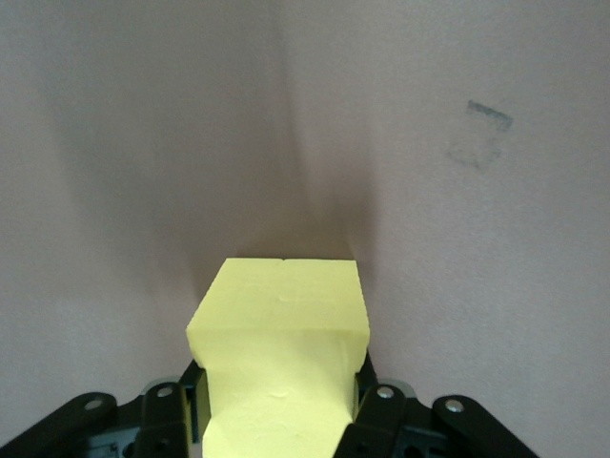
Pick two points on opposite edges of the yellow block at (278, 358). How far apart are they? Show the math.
True size ≈ 5.8 cm
Edge pixels: (194, 358), (363, 358)
Apparent size = 363 − 194 = 169 px
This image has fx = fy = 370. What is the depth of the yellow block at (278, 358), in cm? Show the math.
Depth = focal length × true size / apparent size = 370 × 5.8 / 169 = 12.7 cm
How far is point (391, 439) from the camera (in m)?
0.09
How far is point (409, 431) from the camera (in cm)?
10.3
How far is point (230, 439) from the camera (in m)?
0.14
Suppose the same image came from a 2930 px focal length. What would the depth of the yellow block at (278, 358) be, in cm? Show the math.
Depth = focal length × true size / apparent size = 2930 × 5.8 / 169 = 100.6 cm
